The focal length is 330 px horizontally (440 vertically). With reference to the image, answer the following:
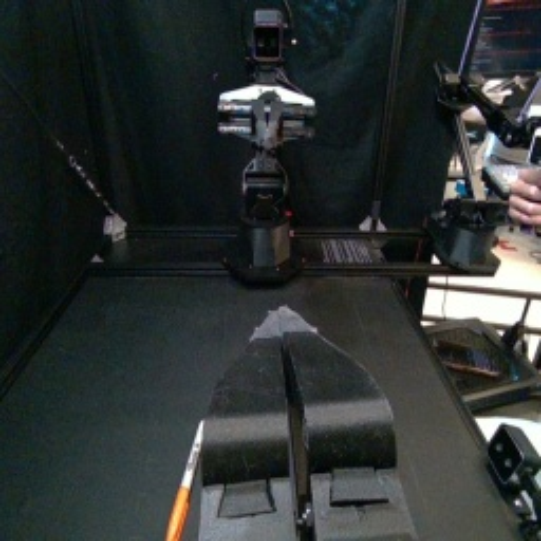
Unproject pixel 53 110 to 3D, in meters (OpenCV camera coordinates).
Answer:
(-0.460, -0.261, 0.697)

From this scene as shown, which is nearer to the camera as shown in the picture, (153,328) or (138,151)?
(153,328)

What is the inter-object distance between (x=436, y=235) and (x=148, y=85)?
819 mm

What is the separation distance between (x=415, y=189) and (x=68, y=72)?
91.5 cm

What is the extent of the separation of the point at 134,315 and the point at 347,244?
1.906 feet

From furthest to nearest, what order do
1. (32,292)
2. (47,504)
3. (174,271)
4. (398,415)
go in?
1. (174,271)
2. (32,292)
3. (398,415)
4. (47,504)

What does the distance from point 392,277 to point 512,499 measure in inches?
17.46

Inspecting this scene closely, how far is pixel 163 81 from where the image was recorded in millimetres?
846

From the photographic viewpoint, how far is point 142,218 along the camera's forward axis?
974 millimetres

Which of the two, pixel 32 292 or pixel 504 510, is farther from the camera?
pixel 32 292

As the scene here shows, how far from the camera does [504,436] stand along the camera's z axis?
435mm

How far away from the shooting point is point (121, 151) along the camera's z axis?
90.2cm

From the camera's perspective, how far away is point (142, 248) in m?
0.901

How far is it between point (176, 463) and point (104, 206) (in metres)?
0.647

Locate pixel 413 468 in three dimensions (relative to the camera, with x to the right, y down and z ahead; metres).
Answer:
(0.199, 0.202, 0.455)

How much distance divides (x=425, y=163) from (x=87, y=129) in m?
0.904

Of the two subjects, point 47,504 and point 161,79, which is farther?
point 161,79

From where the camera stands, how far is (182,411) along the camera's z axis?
519 millimetres

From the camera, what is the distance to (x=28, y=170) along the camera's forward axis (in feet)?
2.060

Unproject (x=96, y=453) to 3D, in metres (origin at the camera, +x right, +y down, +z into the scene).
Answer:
(-0.247, 0.190, 0.465)

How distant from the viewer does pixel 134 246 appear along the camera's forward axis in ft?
2.970

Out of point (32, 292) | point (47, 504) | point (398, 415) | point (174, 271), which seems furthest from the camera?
point (174, 271)

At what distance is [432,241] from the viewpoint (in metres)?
0.908
